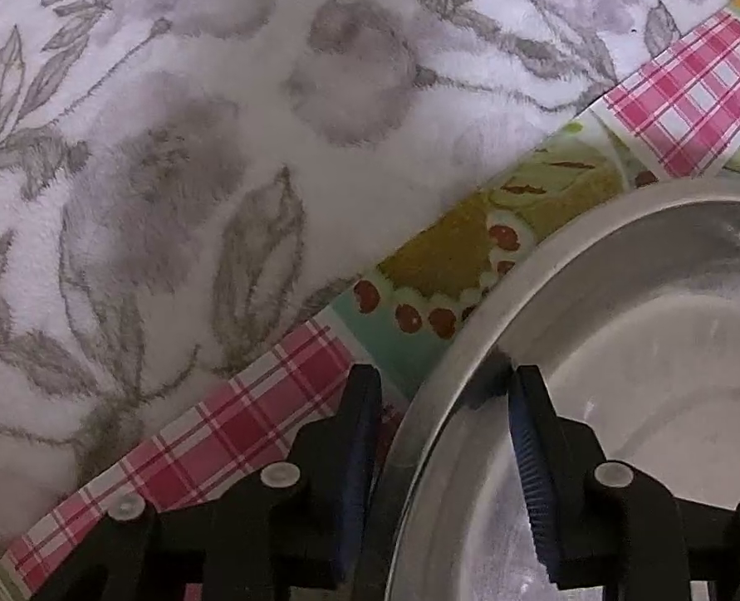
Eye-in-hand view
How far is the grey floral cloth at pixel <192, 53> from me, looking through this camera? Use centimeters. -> 15.8
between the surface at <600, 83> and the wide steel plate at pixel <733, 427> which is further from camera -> surface at <600, 83>
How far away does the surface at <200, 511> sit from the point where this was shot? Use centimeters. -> 8.1
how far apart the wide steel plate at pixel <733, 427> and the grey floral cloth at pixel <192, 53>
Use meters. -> 0.226
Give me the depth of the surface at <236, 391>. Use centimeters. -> 13.3
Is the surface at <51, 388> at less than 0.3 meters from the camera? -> Yes.
